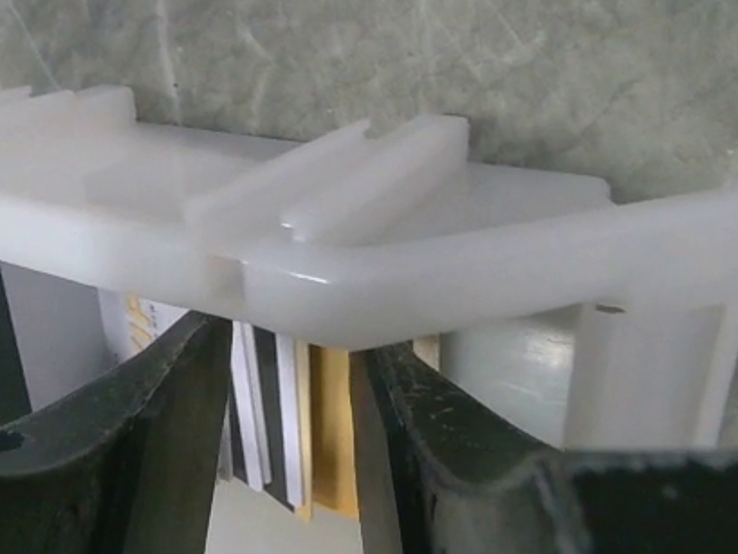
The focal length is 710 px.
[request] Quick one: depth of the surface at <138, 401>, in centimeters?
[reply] Approximately 8.8 centimeters
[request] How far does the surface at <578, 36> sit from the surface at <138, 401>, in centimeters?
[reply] Approximately 9.8 centimeters
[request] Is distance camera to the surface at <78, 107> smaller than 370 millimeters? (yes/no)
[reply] Yes
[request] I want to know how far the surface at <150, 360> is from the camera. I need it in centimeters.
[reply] Approximately 10.7 centimeters
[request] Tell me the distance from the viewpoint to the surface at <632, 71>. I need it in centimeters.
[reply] Approximately 12.7 centimeters
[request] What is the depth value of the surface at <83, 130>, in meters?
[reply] Approximately 0.158 meters
